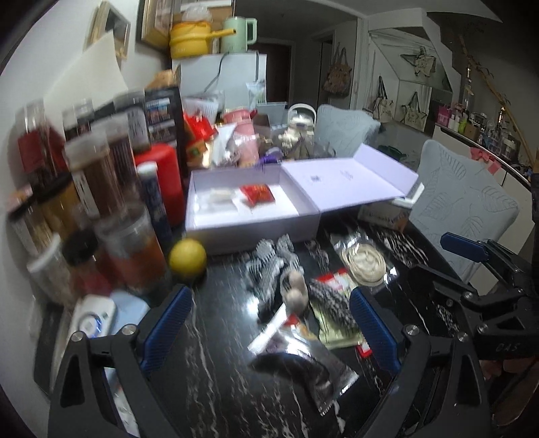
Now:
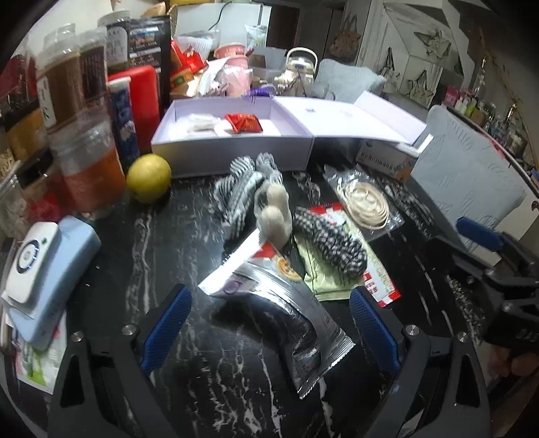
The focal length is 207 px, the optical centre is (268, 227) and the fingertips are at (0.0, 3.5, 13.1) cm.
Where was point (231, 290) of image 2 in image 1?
[271, 350]
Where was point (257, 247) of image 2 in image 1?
[285, 318]
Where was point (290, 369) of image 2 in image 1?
[313, 397]
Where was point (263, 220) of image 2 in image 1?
[288, 300]
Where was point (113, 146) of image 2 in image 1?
[152, 232]
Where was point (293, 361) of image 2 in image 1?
[315, 391]
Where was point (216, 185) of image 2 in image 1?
[246, 265]
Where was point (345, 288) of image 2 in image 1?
[349, 337]
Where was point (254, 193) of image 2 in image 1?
[279, 277]
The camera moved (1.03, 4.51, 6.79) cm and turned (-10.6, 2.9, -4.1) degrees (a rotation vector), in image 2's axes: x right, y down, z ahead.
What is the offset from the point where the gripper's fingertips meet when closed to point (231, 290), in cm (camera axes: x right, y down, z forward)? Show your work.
Same point in image 1: (271, 350)
Lens distortion: significant, but it mostly cancels in the depth
Without the rotation = (271, 350) rotated by (10.6, -2.9, 4.1) degrees = (254, 303)
Shift in x = 254 - 231 = 23 px
Pixels from centre = 254 - 268 = -14 px
Depth = (focal length * move right - pixels from centre * move ahead) / shift = (207 * 1.03 - (-14) * 6.79) / 23 = (213.21 - (-95.06)) / 23 = 308.27 / 23 = 13.4 cm
Right of the camera ~ -2.5 cm
Down from the camera ~ 4.3 cm
From the fingertips = (right, down, depth) - fingertips = (-2.5, 4.3, 13.4) - (0.0, 3.5, 13.1) = (-2.5, 0.8, 0.3) cm
Between the fingers? maybe
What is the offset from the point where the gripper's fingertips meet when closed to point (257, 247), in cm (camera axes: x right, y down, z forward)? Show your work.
Same point in image 1: (285, 318)
Lens distortion: too large to triangulate
Depth ~ 16.1 cm
Right of the camera = (x - centre x) * depth / focal length = (257 - 268) * 16.1 / 207 = -0.9 cm
Down from the camera = (y - centre y) * depth / focal length = (247 - 227) * 16.1 / 207 = 1.6 cm
From the fingertips = (right, down, depth) - fingertips = (-0.9, 1.6, 16.1) - (0.0, 3.5, 13.1) = (-0.9, -1.9, 3.0) cm
Between the fingers? no
